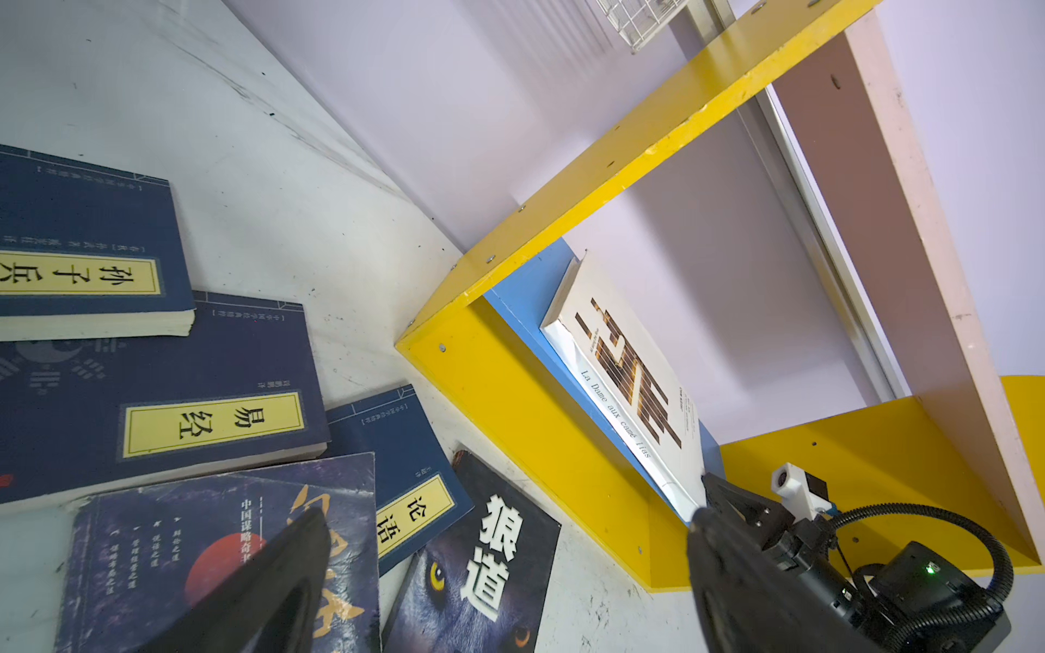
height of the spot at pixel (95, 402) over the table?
around 15 mm
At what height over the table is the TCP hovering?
around 250 mm
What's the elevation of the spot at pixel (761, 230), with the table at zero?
around 339 mm
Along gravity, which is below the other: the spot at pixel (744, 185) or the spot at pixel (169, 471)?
the spot at pixel (169, 471)
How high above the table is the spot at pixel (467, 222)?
around 20 mm
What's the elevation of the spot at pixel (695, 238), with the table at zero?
around 270 mm
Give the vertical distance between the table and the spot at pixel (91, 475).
around 19 mm
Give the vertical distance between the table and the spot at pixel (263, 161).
around 0 mm
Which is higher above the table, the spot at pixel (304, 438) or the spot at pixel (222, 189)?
the spot at pixel (304, 438)
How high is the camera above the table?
around 324 mm
